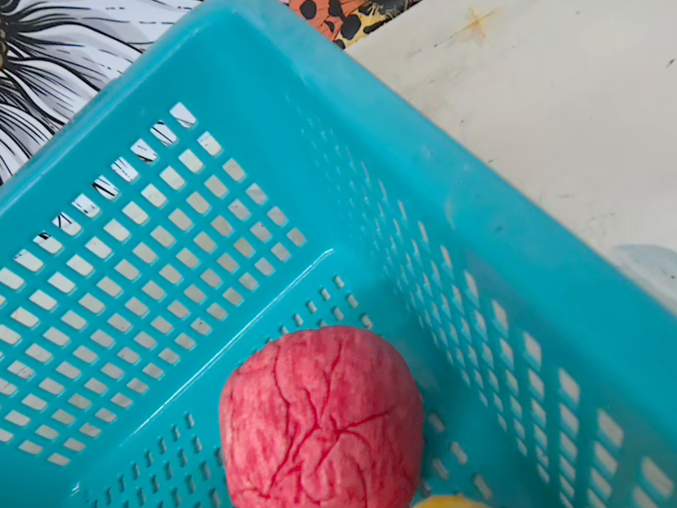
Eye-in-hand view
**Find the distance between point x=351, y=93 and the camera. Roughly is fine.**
0.14 m.

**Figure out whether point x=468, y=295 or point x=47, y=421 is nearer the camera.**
Point x=468, y=295.

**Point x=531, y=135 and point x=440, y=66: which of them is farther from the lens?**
Point x=440, y=66.

